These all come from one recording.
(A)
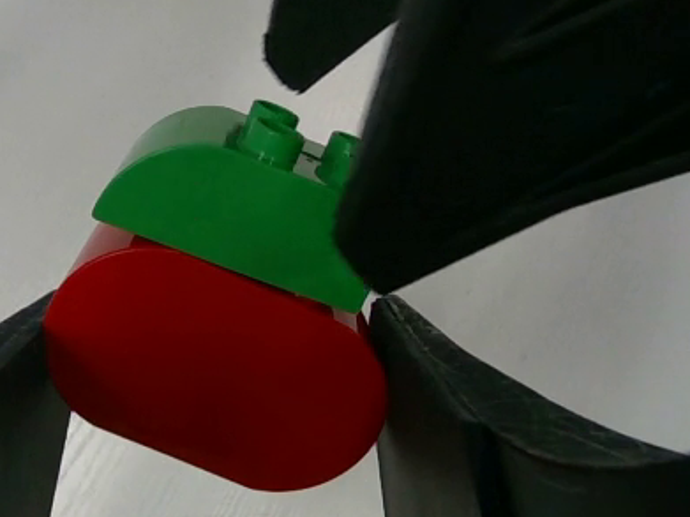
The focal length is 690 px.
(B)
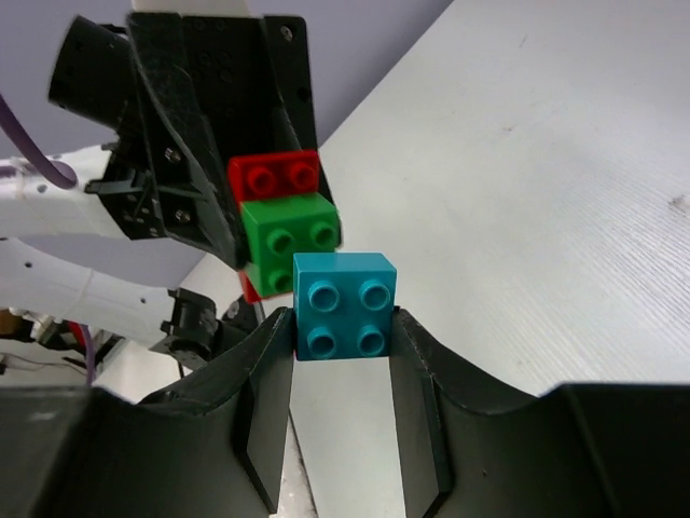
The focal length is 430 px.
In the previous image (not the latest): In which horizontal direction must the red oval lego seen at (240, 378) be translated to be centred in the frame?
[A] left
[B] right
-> [B]
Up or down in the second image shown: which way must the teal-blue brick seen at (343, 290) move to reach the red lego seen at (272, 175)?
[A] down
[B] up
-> [B]
